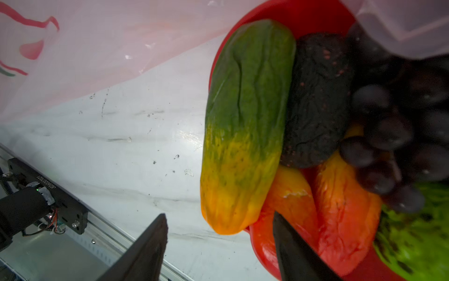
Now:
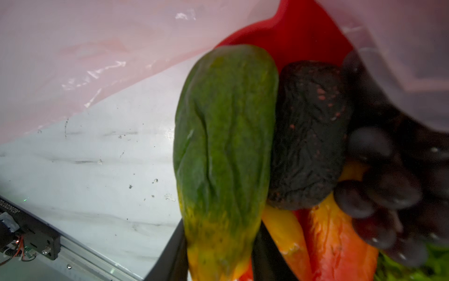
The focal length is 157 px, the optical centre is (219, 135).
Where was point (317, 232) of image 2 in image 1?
[324, 190]
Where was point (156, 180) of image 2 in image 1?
[178, 155]
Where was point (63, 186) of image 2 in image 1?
[96, 163]
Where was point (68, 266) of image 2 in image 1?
[92, 241]
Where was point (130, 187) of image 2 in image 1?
[154, 163]
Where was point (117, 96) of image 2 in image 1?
[149, 79]
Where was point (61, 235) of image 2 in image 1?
[89, 211]
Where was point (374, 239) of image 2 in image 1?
[375, 186]
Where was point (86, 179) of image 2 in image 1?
[116, 156]
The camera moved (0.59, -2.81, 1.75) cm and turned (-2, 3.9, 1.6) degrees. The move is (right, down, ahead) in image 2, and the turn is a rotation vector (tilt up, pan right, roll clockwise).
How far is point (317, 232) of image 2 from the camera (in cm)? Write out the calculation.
Match in image 1: (324, 190)
Lens distortion: small, but non-square pixels can throw off triangulation
Estimated depth: about 10.3 cm
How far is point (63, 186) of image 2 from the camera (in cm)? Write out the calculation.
Match in image 1: (96, 163)
Lens distortion: small
Without the rotation = (96, 163) rotated by (2, -3.9, -1.6) degrees = (79, 163)
Parallax in y = 163 - 186 = -23 px
Pixels from centre = 163 - 135 = 28 px
Depth = (focal length * move down - pixels from centre * move ahead) / parallax = (157 * (-2.81) - 28 * 1.75) / (-23) = (-441.17 - 49) / (-23) = -490.17 / (-23) = 21.3 cm
